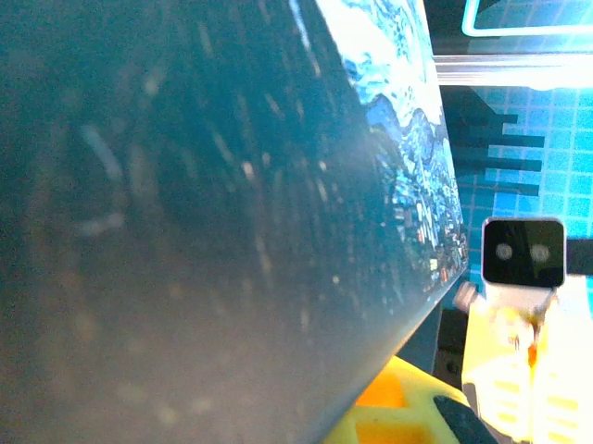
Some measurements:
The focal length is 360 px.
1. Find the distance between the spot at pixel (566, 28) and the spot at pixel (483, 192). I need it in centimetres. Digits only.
27.2
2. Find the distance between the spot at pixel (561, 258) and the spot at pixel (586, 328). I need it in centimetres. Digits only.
8.6
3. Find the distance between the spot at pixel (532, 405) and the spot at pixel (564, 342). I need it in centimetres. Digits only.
3.1
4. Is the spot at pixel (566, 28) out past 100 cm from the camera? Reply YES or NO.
NO.
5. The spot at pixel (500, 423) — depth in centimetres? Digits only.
15.1
